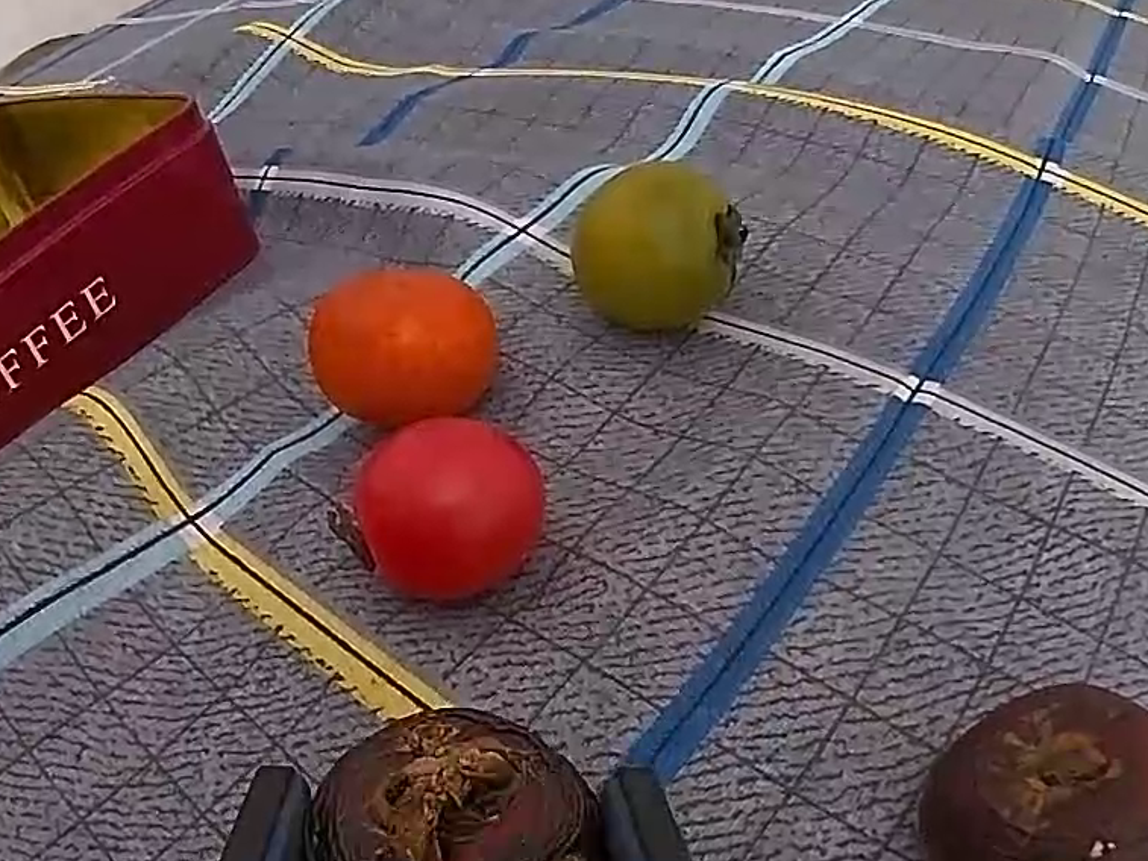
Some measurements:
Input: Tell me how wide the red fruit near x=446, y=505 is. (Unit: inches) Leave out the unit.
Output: 1.2
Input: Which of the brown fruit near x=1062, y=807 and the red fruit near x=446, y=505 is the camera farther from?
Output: red fruit
